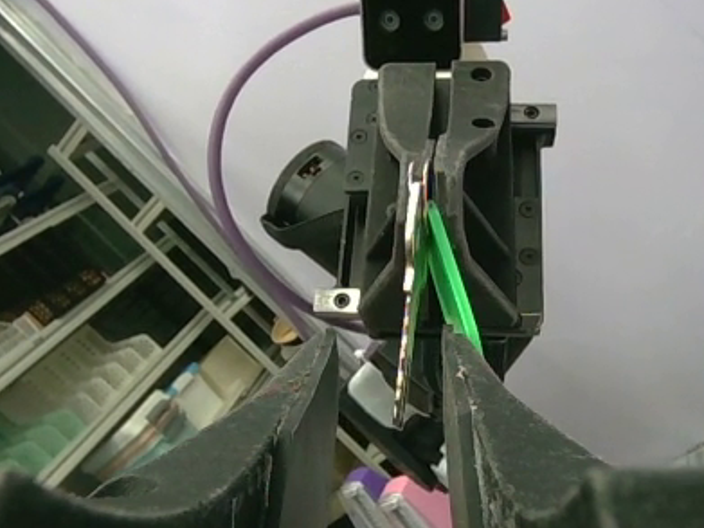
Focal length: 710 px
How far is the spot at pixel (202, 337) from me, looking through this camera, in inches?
I'd estimate 110.4 inches.
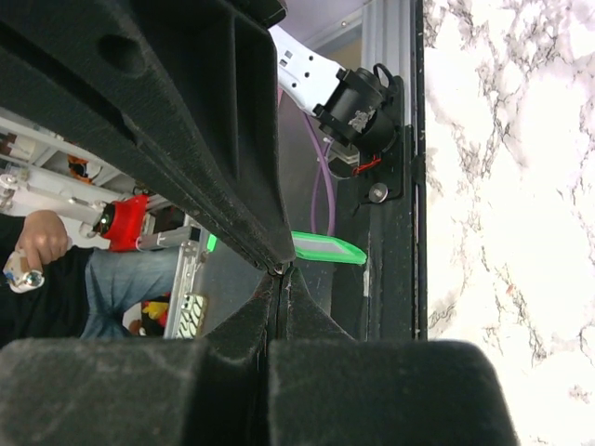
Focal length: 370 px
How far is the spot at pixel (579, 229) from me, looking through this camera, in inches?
I'd estimate 14.0 inches.
